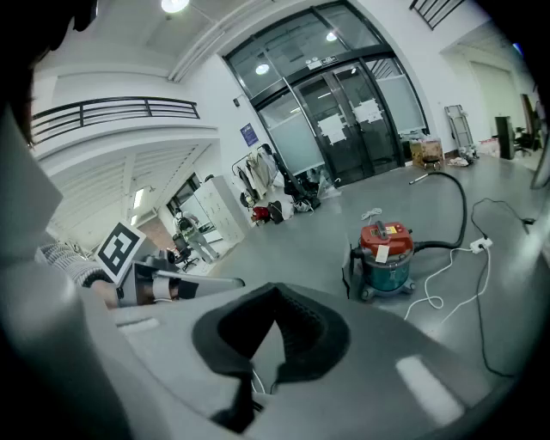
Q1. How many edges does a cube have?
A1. A cube has twelve edges.

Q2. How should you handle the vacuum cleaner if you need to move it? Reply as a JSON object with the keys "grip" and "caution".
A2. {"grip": "Hold it by the body or a carrying handle rather than pulling on the hose", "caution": "Unplug it first and keep its hose and any cables from snagging"}

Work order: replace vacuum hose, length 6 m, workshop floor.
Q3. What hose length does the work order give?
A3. 6 m

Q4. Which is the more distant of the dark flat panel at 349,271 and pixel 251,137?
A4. pixel 251,137

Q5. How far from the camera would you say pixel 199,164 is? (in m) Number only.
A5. 3.34

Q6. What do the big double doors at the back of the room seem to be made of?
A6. They seem to be made of glass panes set in dark, probably metal, frames.

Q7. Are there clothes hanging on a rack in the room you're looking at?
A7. Yes, several garments are hanging on a rack near the doors.

